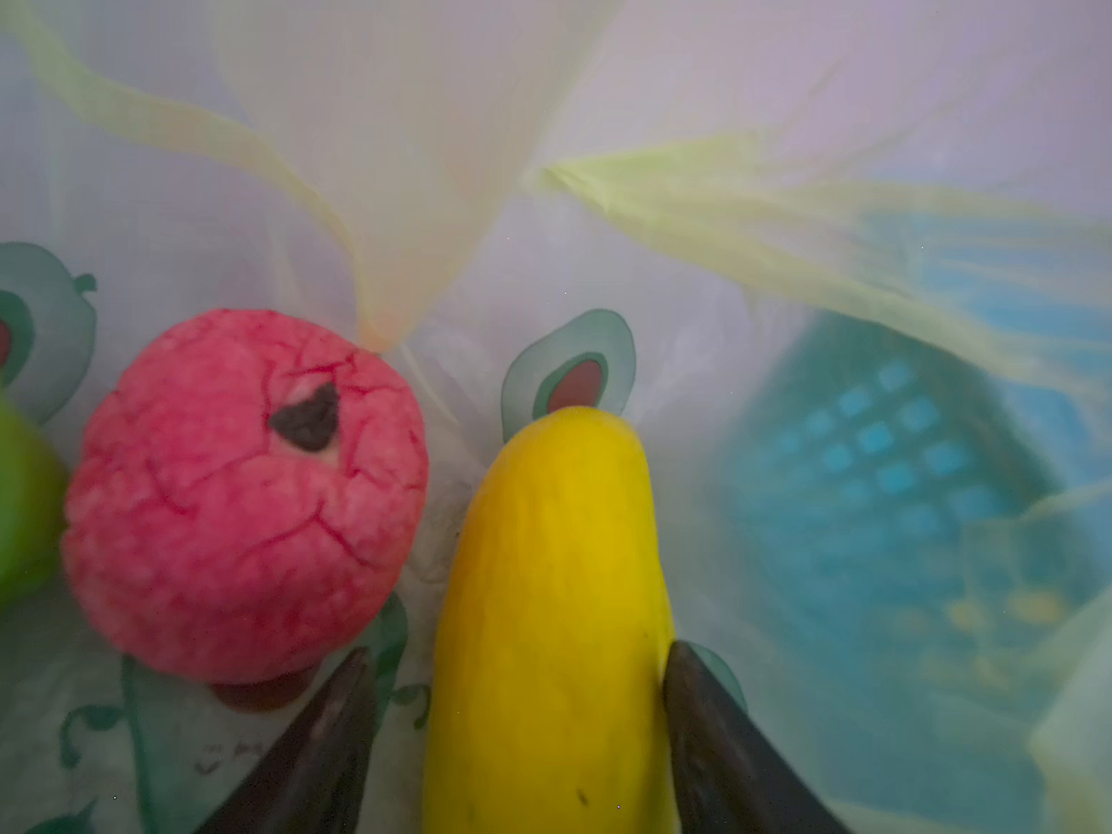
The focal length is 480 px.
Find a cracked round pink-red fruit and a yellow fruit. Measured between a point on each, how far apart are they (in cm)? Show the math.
Cracked round pink-red fruit: pixel (245, 500), depth ≈ 7.7 cm
Yellow fruit: pixel (546, 732), depth ≈ 7.6 cm
Offset in the image plane ≈ 6.0 cm
Depth offset = 7.7 - 7.6 = 0.1 cm
Total distance = √(offset in the image plane² + depth offset²) = √(6.0² + 0.1²) = 6.0 cm
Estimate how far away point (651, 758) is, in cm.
7.9
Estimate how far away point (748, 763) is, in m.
0.065
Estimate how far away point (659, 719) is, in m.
0.083
